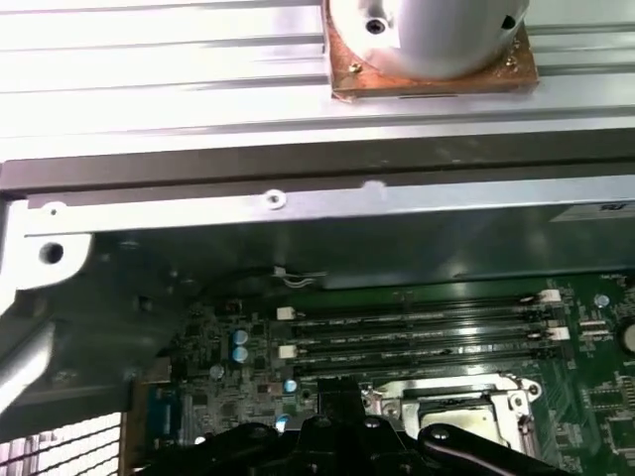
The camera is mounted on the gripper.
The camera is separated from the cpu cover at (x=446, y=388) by 215 millimetres.
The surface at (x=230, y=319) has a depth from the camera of 228 millimetres.
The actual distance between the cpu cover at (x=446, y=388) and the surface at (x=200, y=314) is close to 145 millimetres.
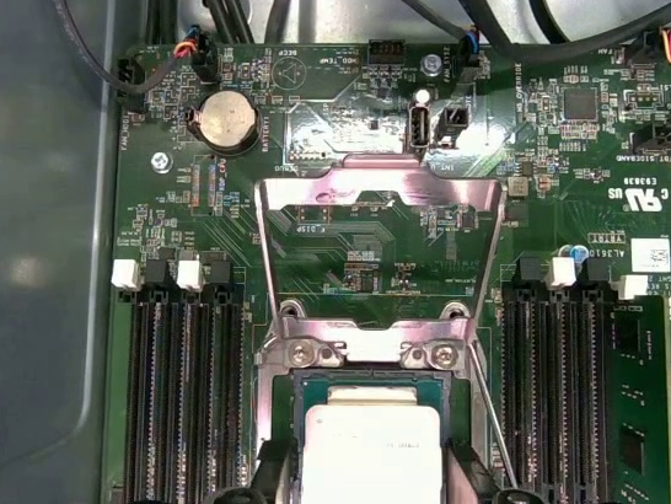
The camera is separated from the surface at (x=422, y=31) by 186 millimetres.
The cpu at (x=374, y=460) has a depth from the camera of 150 millimetres.
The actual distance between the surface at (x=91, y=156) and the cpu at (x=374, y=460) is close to 134 millimetres.
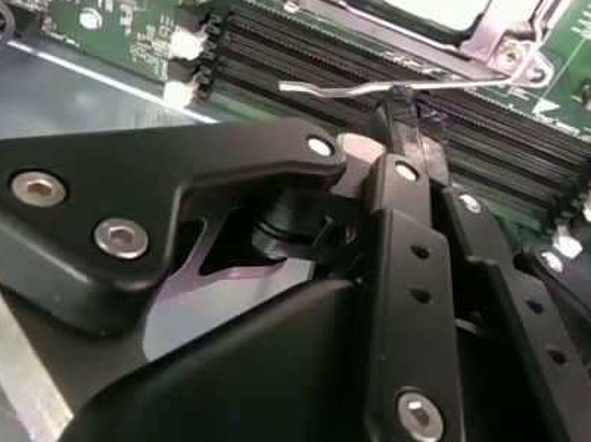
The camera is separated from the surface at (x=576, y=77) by 172 millimetres.
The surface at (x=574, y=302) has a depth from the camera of 105 millimetres.
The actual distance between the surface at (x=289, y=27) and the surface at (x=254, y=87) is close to 29 millimetres.
